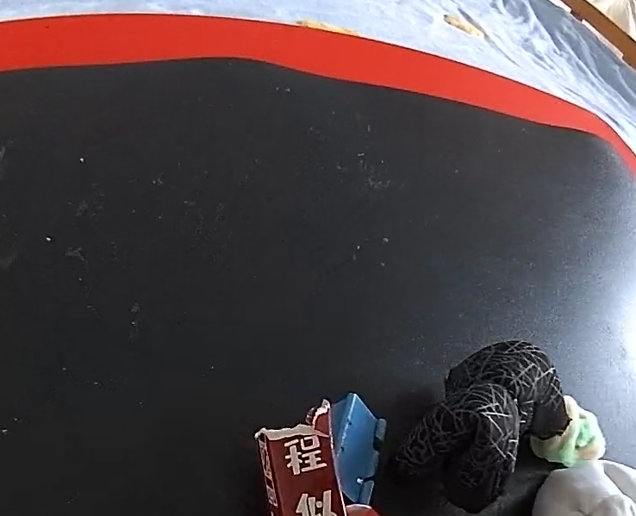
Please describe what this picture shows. The picture shows a dark surface with a red border, with a torn printed carton, a blue item, a bundle of patterned black fabric and some pale, soft-looking items gathered near the bottom, and light blue fabric beyond the far edge.
Is the small blue box seen at 360,442 nearer the camera than point 183,72, or is it the reverse? Tell me briefly. Pretty sure it's the small blue box seen at 360,442.
What's the camera's distance to point 207,431? Roughly is fine. Tell me briefly. It's about 157mm away.
Which is closest to the camera between the black table seen at 29,318 and point 437,269? Tell me briefly. the black table seen at 29,318
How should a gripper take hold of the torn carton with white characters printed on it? It should grip the sides gently, as the thin card could easily be crushed or torn further.
Tell me the distance from the viewpoint to the black sock roll seen at 485,422. Roughly is fine. Tell me briefly. Its depth is about 140mm.
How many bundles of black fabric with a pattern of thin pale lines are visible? One bundle
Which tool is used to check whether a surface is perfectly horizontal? A spirit level
